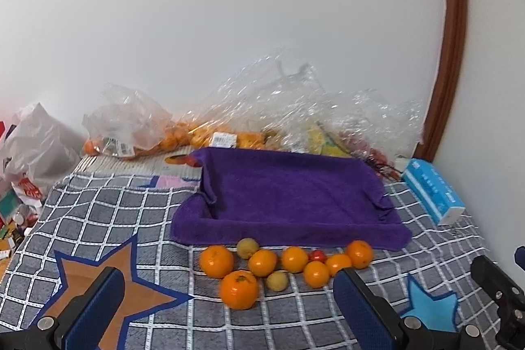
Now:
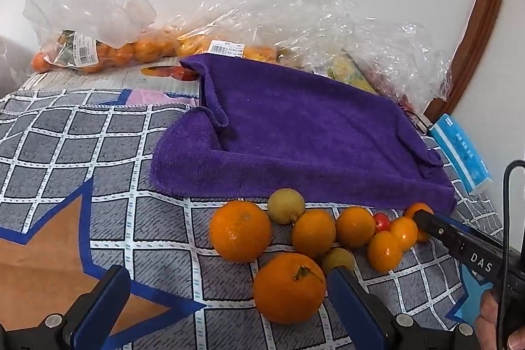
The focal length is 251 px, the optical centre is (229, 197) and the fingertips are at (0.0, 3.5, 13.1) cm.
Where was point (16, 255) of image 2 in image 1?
[91, 272]
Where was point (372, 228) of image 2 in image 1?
[305, 260]
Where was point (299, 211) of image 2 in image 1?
[253, 251]
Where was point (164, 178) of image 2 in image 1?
[177, 234]
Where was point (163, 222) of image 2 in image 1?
[176, 257]
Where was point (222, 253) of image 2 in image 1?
[206, 272]
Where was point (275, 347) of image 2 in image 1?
[230, 322]
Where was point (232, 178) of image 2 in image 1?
[214, 233]
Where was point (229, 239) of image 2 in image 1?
[208, 265]
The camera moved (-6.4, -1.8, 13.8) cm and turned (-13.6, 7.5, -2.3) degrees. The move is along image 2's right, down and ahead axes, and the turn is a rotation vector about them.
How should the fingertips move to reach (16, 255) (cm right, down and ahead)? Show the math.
In image 1: (91, 272)
Lens distortion: significant, but it mostly cancels in the depth
With the camera's turn undone = (91, 272) rotated by (13.6, -7.5, 2.3) degrees = (50, 207)
Shift in y = 207 - 255 = -48 px
Pixels from centre = 207 - 197 = 10 px
Depth = (focal length × move down - pixels from centre × move ahead) / shift = (251 × (-1.8) - 10 × 13.8) / (-48) = (-451.8 - 138) / (-48) = -589.8 / (-48) = 12.3 cm
Right of the camera ≈ -14.6 cm
Down from the camera ≈ 4.0 cm
From the fingertips = (right, down, depth) - fingertips = (-14.6, 4.0, 12.3) - (0.0, 3.5, 13.1) = (-14.6, 0.5, -0.8) cm
Would closing now pinch that exact spot? no
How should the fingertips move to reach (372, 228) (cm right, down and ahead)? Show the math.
In image 1: (305, 260)
Lens distortion: too large to triangulate
Depth by eye ≈ 17.9 cm
Right of the camera ≈ 11.6 cm
Down from the camera ≈ 2.5 cm
From the fingertips = (right, down, depth) - fingertips = (11.6, 2.5, 17.9) - (0.0, 3.5, 13.1) = (11.6, -1.0, 4.8) cm
Would closing now pinch that exact spot? no
